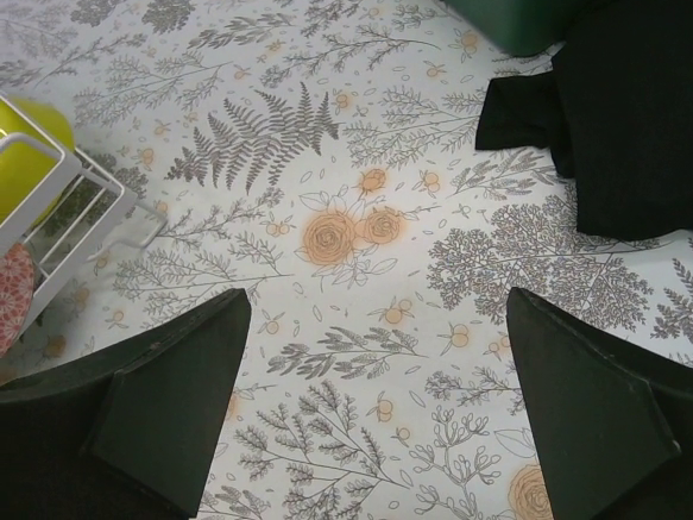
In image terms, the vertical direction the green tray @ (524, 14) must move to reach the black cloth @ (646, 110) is down.
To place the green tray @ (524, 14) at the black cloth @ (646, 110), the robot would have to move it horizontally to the right in the image.
